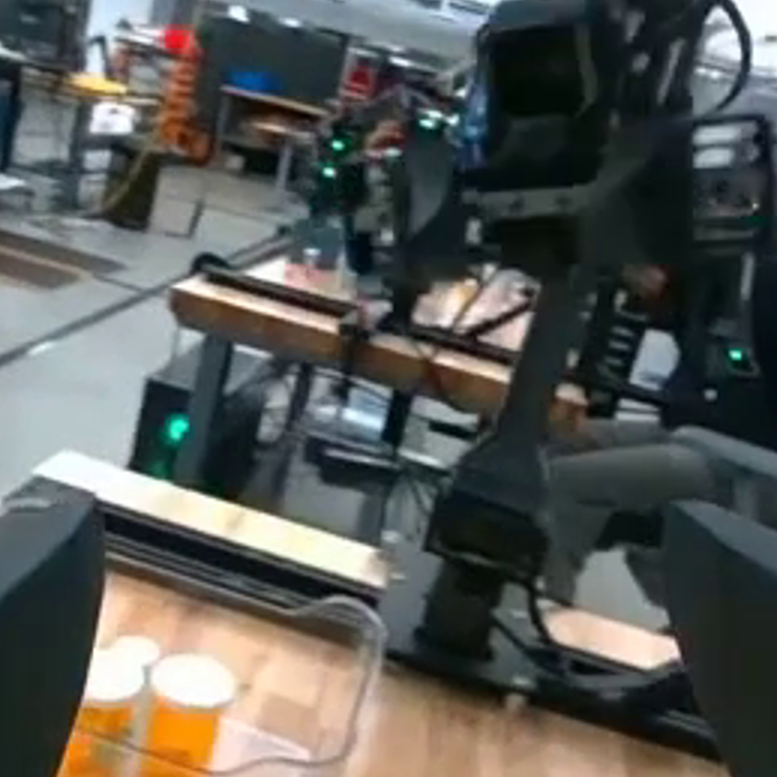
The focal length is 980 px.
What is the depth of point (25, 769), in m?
0.083
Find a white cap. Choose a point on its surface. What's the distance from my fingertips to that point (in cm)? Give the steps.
Where the fingertips would meet: at (405, 549), depth: about 11.0 cm
White cap: at (193, 682), depth: about 54.8 cm
Ahead = object depth - fingertip depth = 54.8 - 11.0 = 43.8 cm
Right of the fingertips: about -7.9 cm
Down from the fingertips: about 15.2 cm
Distance = sqrt(ahead^2 + right^2 + down^2) = sqrt(43.8^2 + (-7.9)^2 + 15.2^2) = 47.0 cm
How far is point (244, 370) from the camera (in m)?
2.165
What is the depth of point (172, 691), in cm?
53.6
